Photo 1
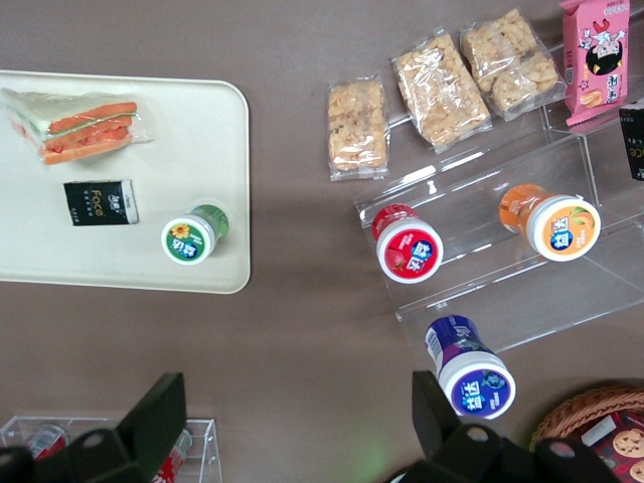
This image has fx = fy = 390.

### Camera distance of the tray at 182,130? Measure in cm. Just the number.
46.4

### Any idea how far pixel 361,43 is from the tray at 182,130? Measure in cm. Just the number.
23.1

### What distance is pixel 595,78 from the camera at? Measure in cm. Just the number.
37.7

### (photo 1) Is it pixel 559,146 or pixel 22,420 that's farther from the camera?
pixel 22,420

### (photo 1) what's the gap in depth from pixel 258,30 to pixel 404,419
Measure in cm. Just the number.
15.5

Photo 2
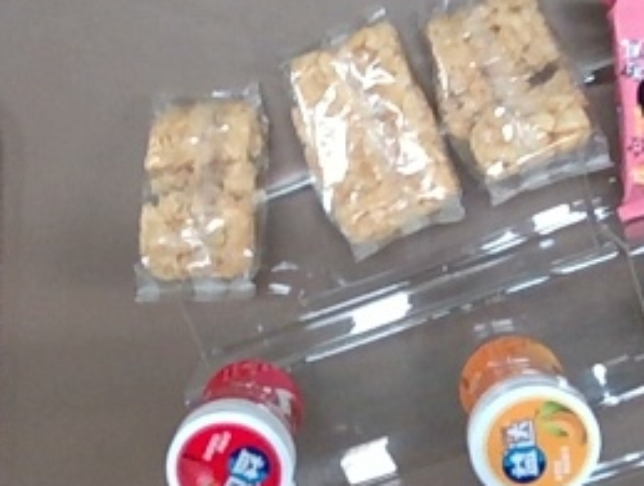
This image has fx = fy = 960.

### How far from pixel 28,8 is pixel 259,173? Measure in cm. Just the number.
16.0

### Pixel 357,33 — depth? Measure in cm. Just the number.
52.0

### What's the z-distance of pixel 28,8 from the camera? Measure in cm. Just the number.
54.7

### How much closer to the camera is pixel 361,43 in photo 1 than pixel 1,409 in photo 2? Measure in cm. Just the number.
15.6

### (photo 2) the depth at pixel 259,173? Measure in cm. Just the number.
52.5

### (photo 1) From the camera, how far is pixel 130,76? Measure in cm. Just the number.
44.2

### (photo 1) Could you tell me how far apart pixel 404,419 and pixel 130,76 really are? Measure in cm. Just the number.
58.9

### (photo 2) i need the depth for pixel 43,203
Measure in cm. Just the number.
56.4

